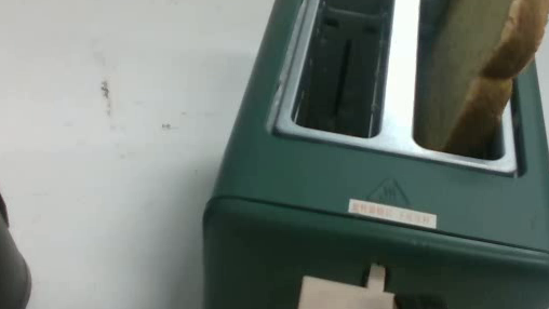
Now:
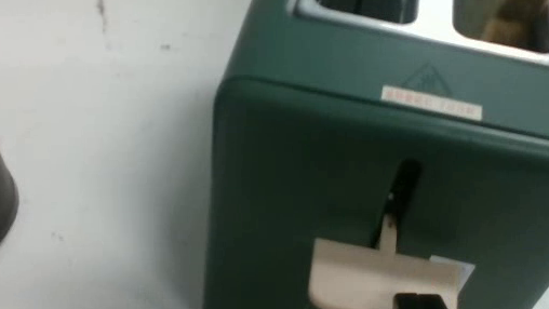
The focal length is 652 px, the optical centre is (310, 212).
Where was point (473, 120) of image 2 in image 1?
[429, 228]
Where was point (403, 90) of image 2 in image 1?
[367, 203]
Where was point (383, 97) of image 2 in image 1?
[349, 210]
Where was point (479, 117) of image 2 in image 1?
[434, 225]
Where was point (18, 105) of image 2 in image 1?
[30, 189]
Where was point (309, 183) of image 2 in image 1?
[290, 281]
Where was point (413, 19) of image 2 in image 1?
[378, 133]
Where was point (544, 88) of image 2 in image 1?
[493, 193]
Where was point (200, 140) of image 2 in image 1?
[199, 216]
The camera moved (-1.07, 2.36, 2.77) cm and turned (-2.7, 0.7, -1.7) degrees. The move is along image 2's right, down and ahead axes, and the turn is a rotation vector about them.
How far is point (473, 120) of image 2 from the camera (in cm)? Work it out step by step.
Match in image 1: (429, 228)
Lens distortion: small
Corrected for the turn = (429, 228) rotated by (2.7, -0.7, 1.7) degrees = (421, 201)
Shift in y = 201 - 120 = 81 px
Pixels from centre = 201 - 212 = -11 px
Depth = (focal length × move down - pixels from centre × move ahead) / shift = (652 × 2.36 - (-11) × 2.77) / 81 = (1538.72 - (-30.47)) / 81 = 1569.19 / 81 = 19.4 cm
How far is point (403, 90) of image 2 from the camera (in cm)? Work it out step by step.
Match in image 1: (367, 203)
Lens distortion: small
Corrected for the turn = (367, 203) rotated by (2.7, -0.7, 1.7) degrees = (360, 174)
Shift in y = 174 - 90 = 84 px
Pixels from centre = 174 - 212 = -38 px
Depth = (focal length × move down - pixels from centre × move ahead) / shift = (652 × 2.36 - (-38) × 2.77) / 84 = (1538.72 - (-105.26)) / 84 = 1643.98 / 84 = 19.6 cm
